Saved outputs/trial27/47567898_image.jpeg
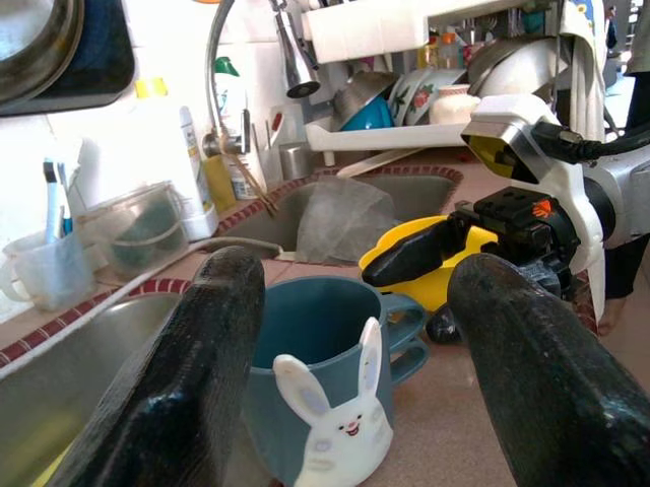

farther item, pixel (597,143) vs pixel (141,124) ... pixel (141,124)
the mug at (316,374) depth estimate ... 0.177m
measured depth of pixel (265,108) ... 0.864m
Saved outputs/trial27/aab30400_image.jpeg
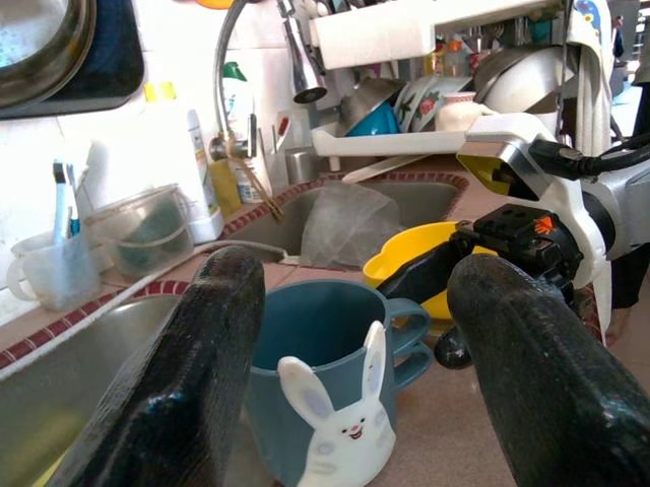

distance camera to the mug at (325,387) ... 0.179m
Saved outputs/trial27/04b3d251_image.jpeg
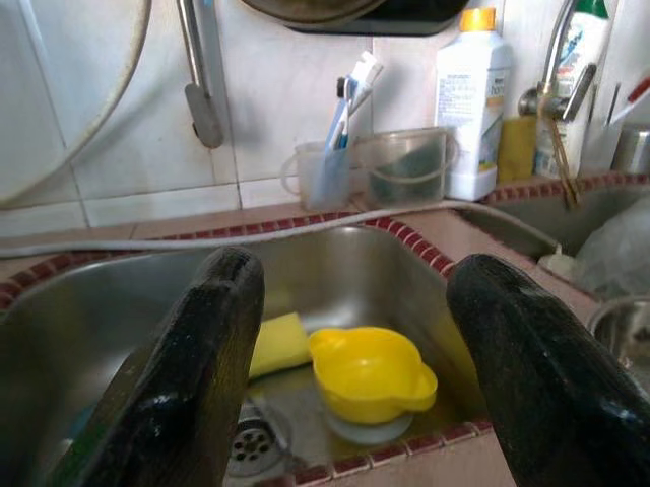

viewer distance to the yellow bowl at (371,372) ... 0.428m
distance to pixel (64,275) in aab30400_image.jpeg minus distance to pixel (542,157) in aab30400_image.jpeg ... 0.244m
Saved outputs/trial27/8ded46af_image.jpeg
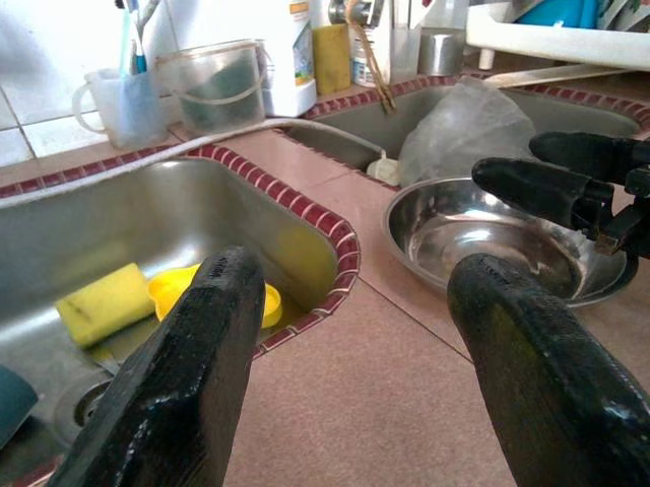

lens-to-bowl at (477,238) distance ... 0.291m
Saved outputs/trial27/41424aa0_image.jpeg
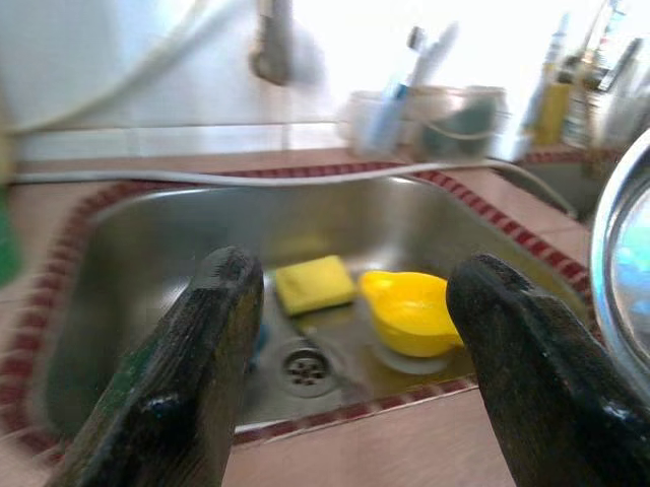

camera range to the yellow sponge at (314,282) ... 0.514m
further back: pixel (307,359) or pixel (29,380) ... pixel (307,359)
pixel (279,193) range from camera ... 0.479m
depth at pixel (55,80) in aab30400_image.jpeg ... 0.436m
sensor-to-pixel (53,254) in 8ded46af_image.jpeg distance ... 0.428m
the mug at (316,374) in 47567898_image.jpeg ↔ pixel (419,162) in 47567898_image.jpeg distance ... 0.710m
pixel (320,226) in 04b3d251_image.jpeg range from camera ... 0.486m
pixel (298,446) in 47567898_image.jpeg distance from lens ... 0.196m
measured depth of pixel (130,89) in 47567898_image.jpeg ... 0.575m
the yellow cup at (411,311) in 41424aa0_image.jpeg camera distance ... 0.454m
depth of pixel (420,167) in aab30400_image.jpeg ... 0.837m
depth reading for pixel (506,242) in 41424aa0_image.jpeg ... 0.405m
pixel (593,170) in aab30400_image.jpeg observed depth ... 0.189m
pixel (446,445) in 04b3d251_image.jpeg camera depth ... 0.206m
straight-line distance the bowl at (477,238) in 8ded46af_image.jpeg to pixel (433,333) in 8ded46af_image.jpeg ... 0.100m
